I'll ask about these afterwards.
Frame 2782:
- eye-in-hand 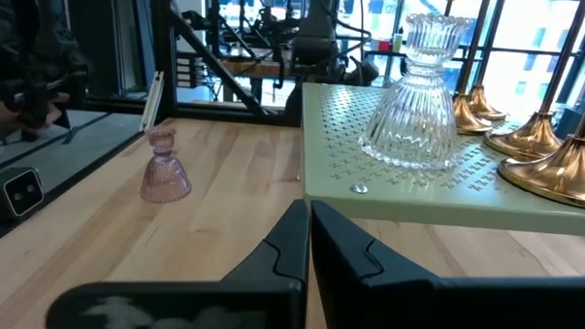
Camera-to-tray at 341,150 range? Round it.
Around 22 cm
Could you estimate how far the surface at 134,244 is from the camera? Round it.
Around 35 cm
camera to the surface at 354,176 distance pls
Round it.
Around 19 cm
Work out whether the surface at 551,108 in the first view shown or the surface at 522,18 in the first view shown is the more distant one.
The surface at 522,18 in the first view shown
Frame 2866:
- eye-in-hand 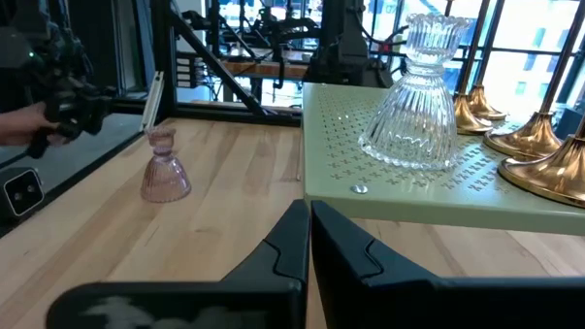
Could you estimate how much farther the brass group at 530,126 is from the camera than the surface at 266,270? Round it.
Around 18 cm
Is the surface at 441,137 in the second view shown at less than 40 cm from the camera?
Yes
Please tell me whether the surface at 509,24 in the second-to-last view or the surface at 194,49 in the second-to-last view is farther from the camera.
The surface at 509,24 in the second-to-last view
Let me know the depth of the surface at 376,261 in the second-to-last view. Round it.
Around 7 cm
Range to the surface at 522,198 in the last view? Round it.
Around 18 cm
